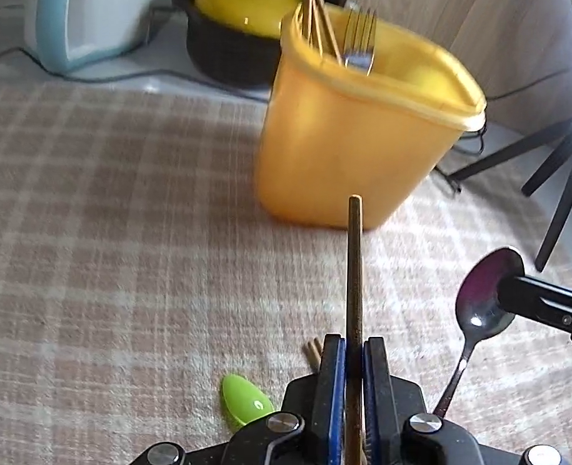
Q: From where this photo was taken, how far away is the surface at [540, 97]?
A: 54.2 centimeters.
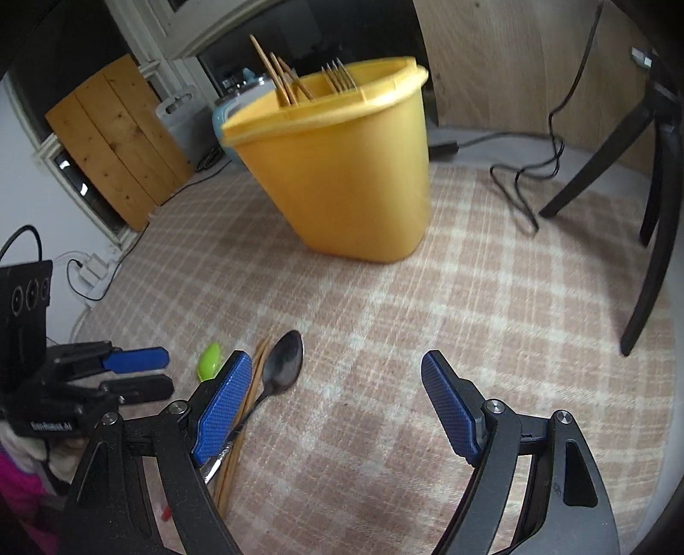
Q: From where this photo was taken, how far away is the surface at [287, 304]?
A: 22.7 centimeters.
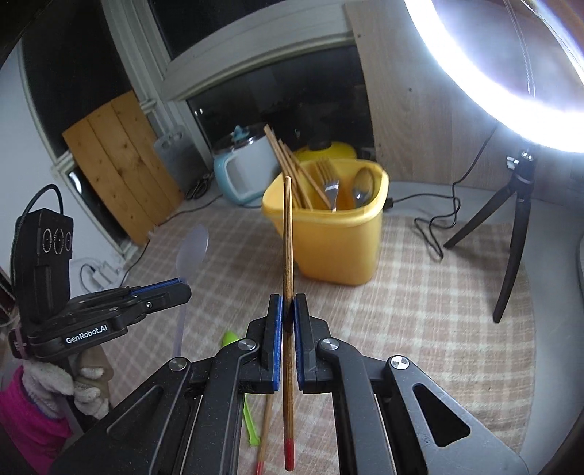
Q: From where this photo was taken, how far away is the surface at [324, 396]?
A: 21.2 centimeters.
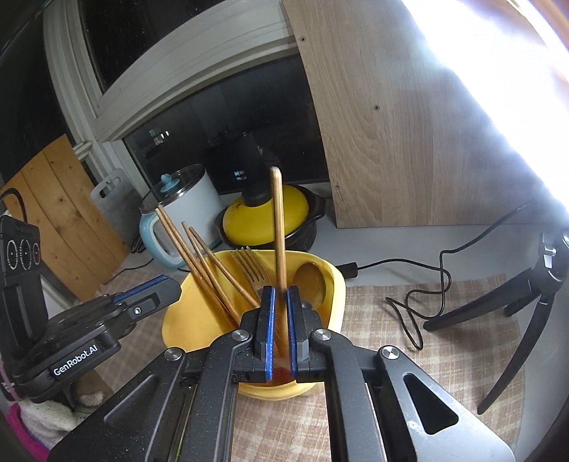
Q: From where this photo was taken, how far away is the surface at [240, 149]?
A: 47.5 centimeters.
